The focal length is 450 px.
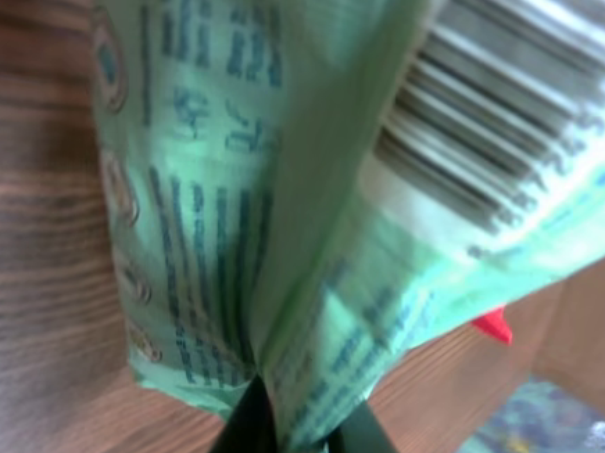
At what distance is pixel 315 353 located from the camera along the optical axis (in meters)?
0.062

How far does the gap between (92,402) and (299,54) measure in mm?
133

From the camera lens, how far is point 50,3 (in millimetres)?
99

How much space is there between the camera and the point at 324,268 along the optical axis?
0.198 feet

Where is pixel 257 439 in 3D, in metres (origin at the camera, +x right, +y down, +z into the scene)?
(-0.006, 0.031, 0.064)

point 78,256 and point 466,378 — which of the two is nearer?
point 78,256

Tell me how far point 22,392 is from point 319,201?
0.375ft

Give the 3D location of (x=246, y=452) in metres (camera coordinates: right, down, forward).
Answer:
(-0.008, 0.031, 0.061)

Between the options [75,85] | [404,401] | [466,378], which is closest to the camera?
[75,85]

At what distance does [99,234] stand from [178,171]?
6.6 centimetres

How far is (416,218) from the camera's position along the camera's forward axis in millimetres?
52

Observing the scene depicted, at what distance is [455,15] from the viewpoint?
0.043m

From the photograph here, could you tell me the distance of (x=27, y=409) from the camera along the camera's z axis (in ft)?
0.419

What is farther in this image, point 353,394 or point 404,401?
point 404,401

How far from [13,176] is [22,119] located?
1.4cm

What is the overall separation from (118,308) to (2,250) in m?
0.039

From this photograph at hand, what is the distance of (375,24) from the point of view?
5.2cm

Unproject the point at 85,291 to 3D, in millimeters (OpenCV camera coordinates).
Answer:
(-62, 19, 128)

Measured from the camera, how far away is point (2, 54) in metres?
0.096

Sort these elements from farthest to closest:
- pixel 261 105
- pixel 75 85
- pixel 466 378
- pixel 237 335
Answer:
pixel 466 378 > pixel 75 85 > pixel 237 335 > pixel 261 105

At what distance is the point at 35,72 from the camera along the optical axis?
102 mm

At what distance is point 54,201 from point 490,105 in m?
0.107

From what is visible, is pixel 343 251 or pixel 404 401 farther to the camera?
pixel 404 401
